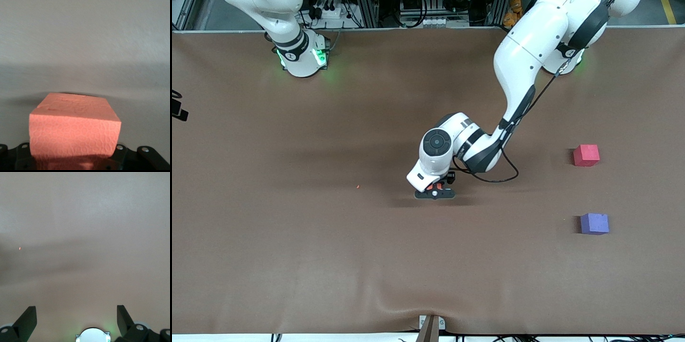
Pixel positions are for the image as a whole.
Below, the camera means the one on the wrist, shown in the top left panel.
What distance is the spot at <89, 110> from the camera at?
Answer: approx. 11.2 centimetres
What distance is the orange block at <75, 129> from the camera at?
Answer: approx. 9.3 centimetres
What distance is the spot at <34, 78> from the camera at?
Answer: approx. 15.6 centimetres
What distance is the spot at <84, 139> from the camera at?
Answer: approx. 9.5 centimetres
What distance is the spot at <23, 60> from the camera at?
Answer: approx. 15.2 centimetres
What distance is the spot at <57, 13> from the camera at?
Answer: approx. 14.6 centimetres
